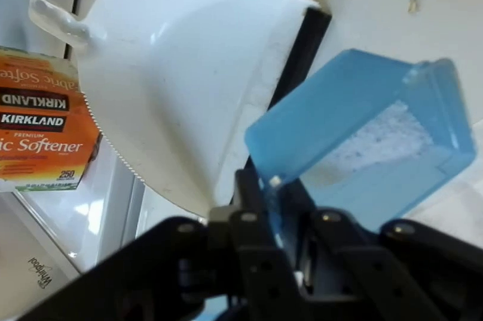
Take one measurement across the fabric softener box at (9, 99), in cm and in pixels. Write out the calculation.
Physical size ≈ 17.2 cm
Opposite edges: (9, 48), (11, 191)
Size in the image = √((11 − 9)² + (191 − 48)²) = 143 px
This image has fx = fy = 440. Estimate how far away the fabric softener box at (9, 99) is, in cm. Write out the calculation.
Distance = focal length × physical size / size in the image = 440 × 17.2 / 143 = 52.9 cm
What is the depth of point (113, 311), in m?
0.090
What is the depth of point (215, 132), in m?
0.408
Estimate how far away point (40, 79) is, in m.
0.502
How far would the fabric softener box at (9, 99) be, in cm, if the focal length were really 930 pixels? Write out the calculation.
Distance = focal length × physical size / size in the image = 930 × 17.2 / 143 = 111.9 cm
